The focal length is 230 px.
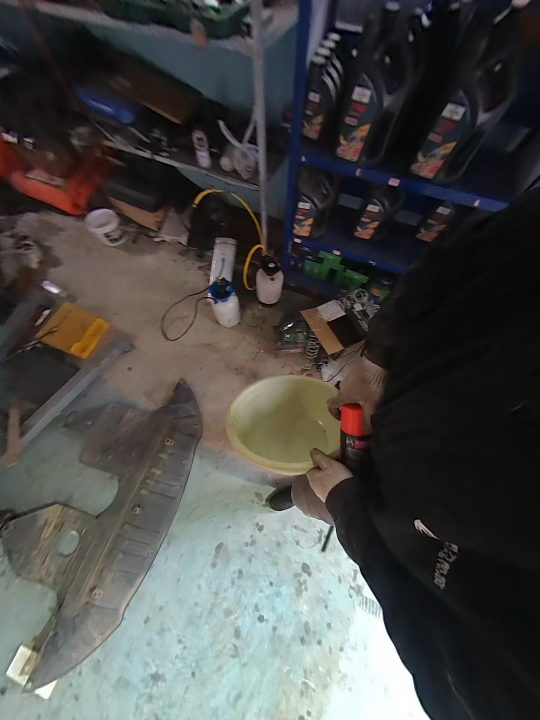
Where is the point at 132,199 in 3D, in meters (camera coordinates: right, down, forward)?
(-0.985, -1.149, 1.632)

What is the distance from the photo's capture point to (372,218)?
1166mm

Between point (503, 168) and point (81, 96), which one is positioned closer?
point (503, 168)

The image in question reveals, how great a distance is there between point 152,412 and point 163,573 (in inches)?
33.11

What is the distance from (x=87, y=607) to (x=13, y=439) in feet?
2.989

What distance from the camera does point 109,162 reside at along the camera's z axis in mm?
1612

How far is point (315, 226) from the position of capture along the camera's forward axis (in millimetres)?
1236

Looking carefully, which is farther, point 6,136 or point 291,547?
point 6,136

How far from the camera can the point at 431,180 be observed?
82.1 cm

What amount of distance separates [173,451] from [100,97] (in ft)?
6.188

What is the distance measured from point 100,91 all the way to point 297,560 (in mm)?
2573

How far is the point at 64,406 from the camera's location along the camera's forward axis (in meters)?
1.399

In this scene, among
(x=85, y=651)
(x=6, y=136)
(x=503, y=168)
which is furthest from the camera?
(x=6, y=136)

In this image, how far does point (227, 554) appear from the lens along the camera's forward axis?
1.206 m

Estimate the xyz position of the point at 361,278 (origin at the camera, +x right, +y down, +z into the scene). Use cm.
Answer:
(61.6, -54.8, 153.0)

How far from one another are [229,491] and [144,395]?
31.80 inches

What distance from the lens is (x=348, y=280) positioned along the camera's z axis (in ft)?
5.214

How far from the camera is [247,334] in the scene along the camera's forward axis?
5.458 ft

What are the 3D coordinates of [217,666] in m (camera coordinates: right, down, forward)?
(-0.245, 1.439, 1.073)

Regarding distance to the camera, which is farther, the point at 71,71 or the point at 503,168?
the point at 71,71

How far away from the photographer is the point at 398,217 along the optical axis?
4.091ft

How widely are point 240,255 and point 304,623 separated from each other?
222.4cm

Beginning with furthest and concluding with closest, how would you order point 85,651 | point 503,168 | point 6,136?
point 6,136 → point 85,651 → point 503,168
